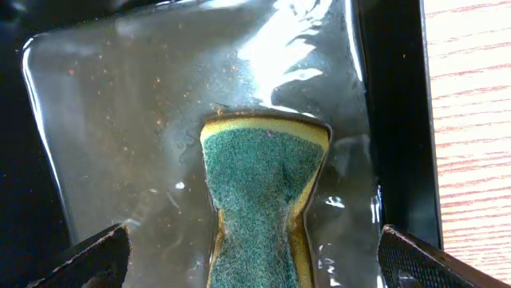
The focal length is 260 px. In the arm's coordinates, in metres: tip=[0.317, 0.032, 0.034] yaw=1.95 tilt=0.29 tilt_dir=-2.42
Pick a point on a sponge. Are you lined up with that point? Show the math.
Sponge: pixel (263, 192)
Going straight down, the gripper lands at: (254, 231)
Offset right in the image: about 0.003 m
Offset up in the image: about 0.015 m
Image right, in the arm's axes = (cos(yaw), sin(yaw)) = (cos(1.95), sin(1.95)) = (-0.370, 0.929)
Image up, in the arm's axes = (-sin(yaw), cos(yaw)) = (-0.929, -0.370)
Move = offset right * image right + offset up * image up = 0.003 * (-0.370, 0.929) + 0.015 * (-0.929, -0.370) = (-0.015, -0.003) m
Goal = tip + move = (0.317, 0.032) + (-0.015, -0.003) = (0.302, 0.029) m
Distance to move = sqrt((-0.015)^2 + (-0.003)^2) = 0.015 m
Lined up (within 0.02 m)? 0.015 < 0.02, so yes
